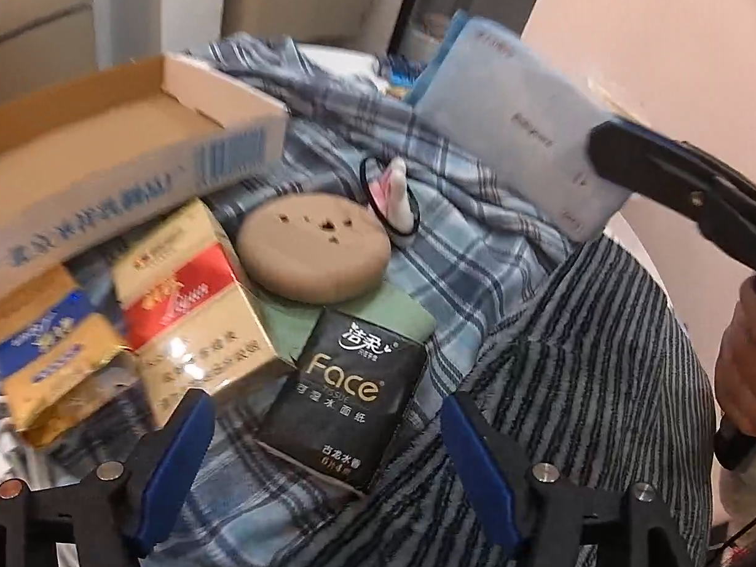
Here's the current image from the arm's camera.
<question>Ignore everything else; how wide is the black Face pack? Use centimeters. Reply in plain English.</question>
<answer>About 4.6 centimetres across.</answer>
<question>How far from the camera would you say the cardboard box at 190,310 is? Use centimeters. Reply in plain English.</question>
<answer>Around 14.9 centimetres.</answer>
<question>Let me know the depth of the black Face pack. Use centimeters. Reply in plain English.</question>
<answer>13.8 centimetres from the camera.</answer>
